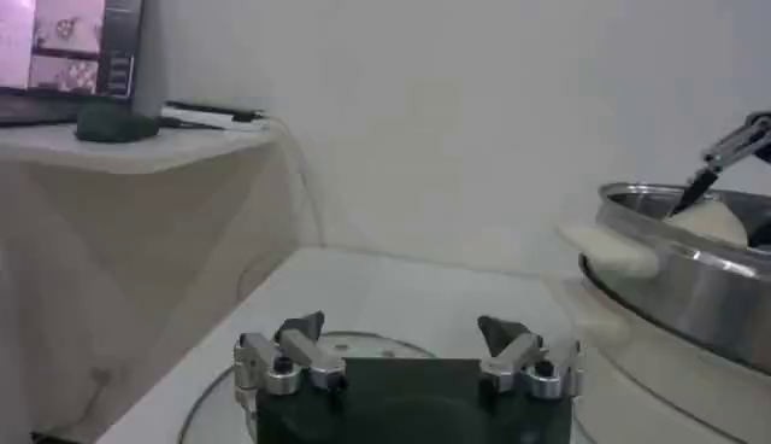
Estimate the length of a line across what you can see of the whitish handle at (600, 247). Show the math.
Physical size ~ 8.8 cm
Edge pixels: (558, 227), (656, 273)
Apparent size = sqrt((656 - 558)**2 + (273 - 227)**2) = 108 px
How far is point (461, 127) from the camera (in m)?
0.66
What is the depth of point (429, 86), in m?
0.65
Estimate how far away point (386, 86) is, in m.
0.66
